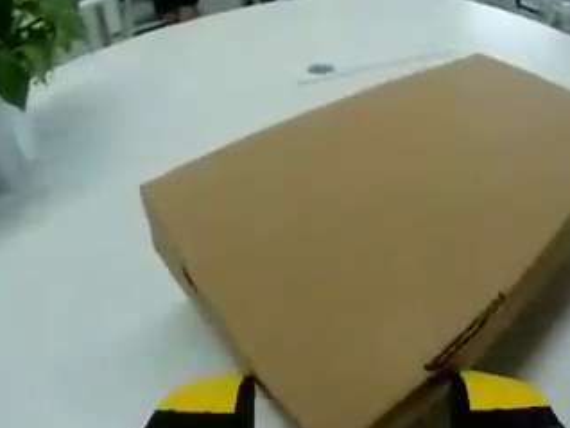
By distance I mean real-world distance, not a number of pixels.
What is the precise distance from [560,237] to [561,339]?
0.10 metres

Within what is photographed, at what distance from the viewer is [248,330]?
0.11 meters

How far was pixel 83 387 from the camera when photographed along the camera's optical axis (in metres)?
0.20

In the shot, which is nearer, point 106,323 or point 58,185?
point 106,323

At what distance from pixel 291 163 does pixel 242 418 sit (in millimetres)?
111

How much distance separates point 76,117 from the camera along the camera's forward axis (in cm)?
51.4

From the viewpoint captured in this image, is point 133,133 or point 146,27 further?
point 146,27

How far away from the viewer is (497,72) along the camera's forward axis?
0.23m

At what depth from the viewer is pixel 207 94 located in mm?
489

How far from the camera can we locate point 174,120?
443mm

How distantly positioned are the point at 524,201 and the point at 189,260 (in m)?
0.14

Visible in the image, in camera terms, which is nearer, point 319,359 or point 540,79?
point 319,359

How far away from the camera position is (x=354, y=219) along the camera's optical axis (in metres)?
0.14

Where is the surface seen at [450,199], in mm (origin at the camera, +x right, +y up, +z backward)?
(66, 6, -142)

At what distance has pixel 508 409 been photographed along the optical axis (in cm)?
7.6

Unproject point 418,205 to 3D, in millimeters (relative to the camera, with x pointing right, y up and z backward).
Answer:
(52, 4, -142)

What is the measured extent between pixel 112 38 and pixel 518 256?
3.49 meters

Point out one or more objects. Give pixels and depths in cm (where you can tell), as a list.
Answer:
- white tabletop (18, 321)
- shoe box (395, 240): 13.0 cm
